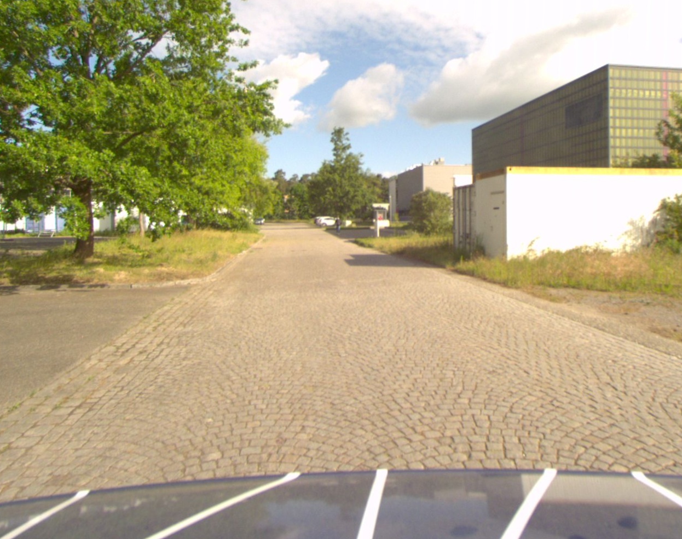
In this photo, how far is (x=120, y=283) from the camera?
12.2 metres

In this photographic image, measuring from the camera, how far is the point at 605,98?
2806 centimetres

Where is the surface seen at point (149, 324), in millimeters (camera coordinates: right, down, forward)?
(-3029, 850, 8394)

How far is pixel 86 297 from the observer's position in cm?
1137

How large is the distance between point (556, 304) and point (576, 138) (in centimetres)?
2727

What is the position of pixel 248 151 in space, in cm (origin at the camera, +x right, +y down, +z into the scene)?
(-583, -763, 3199)

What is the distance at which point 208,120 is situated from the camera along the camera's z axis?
493 inches

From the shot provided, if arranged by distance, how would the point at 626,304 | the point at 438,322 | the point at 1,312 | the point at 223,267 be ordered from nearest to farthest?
the point at 438,322, the point at 626,304, the point at 1,312, the point at 223,267

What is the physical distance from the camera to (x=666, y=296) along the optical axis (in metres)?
8.94

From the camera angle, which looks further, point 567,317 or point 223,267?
point 223,267

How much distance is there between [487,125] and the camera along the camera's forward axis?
4611cm

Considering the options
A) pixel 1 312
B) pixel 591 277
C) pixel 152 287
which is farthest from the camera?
pixel 152 287

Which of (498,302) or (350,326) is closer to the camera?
(350,326)

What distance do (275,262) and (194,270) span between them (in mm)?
4849

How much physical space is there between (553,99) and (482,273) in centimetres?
2759

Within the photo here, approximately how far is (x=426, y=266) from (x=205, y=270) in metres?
6.63

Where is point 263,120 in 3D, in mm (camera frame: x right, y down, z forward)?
(-2069, -4051, 13343)

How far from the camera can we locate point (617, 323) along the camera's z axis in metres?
7.11

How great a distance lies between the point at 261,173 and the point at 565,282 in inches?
1013

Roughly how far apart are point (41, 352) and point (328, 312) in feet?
13.8

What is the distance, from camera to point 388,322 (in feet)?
25.7

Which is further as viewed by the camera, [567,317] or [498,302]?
[498,302]

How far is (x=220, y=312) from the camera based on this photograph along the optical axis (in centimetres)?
941
